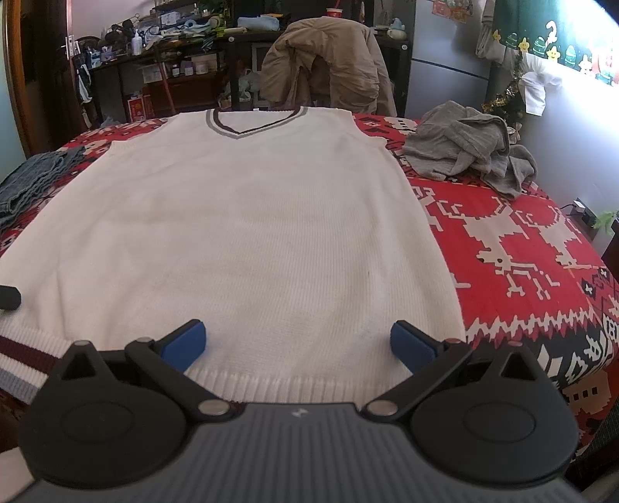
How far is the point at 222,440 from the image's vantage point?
0.045 metres

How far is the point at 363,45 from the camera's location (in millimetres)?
828

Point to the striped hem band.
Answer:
(23, 360)

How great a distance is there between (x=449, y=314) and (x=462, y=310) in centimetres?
1.9

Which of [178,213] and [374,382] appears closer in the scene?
[374,382]

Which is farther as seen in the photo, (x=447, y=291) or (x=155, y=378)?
(x=447, y=291)

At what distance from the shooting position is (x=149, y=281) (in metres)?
0.178

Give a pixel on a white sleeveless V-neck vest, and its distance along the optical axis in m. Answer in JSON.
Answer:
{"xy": [247, 232], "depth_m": 0.216}

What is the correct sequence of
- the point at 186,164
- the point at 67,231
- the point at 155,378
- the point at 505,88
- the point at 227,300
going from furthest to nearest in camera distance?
the point at 505,88, the point at 186,164, the point at 67,231, the point at 227,300, the point at 155,378

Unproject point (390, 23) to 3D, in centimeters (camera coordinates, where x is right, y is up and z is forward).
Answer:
(54.3, 134.5, 121.1)

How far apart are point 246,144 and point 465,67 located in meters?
1.554

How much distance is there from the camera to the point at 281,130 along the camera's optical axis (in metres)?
0.423

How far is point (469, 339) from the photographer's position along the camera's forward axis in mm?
153

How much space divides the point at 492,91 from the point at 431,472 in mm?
1830

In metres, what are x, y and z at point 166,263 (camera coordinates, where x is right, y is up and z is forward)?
(-0.094, -0.007, 0.191)

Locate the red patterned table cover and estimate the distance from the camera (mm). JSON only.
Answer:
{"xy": [522, 247], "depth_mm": 220}

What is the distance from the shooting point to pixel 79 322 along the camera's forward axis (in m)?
0.148

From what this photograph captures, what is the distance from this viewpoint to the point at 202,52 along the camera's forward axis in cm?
140.0

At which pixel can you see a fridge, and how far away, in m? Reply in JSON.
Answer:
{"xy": [445, 62], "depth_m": 1.156}

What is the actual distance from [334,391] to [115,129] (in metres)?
0.691

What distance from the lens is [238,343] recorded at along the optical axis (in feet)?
0.490

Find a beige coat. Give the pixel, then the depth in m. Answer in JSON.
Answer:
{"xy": [325, 65], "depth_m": 0.940}

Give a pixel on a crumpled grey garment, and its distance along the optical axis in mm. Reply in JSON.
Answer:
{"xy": [464, 154], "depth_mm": 320}
